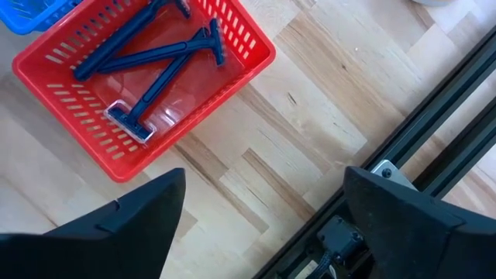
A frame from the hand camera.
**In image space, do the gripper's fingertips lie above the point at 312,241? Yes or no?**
Yes.

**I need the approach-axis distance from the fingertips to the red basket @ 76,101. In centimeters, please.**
Roughly 10.3 centimeters.

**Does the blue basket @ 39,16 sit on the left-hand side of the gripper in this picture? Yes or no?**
yes

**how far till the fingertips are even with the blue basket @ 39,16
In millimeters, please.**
Roughly 89 millimeters ahead of the tips.

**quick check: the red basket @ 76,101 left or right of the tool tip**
Left, that's it.

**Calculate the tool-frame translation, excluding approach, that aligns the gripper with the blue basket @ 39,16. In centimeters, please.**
You'd move 15.0 centimeters to the left and 7.4 centimeters up.

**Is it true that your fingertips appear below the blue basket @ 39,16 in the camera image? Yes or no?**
Yes.

